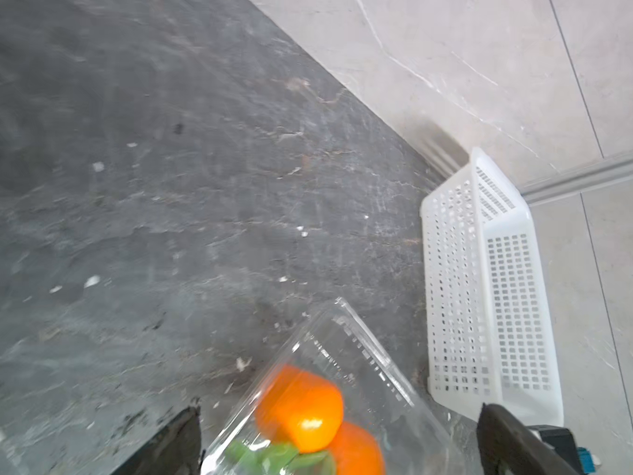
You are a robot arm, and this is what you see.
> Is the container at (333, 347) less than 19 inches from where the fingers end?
Yes.
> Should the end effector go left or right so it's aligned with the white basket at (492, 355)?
right
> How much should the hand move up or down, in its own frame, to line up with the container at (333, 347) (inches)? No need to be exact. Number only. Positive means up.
-5
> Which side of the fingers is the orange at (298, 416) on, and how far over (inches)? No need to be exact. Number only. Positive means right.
-1
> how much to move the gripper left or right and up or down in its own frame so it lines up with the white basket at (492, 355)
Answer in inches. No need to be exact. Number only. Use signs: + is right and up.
[6, -6]
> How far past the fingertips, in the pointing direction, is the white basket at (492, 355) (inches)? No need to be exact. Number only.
7
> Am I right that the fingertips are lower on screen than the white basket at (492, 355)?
Yes.
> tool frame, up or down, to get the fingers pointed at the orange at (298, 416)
down
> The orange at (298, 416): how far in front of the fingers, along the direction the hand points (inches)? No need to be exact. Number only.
3
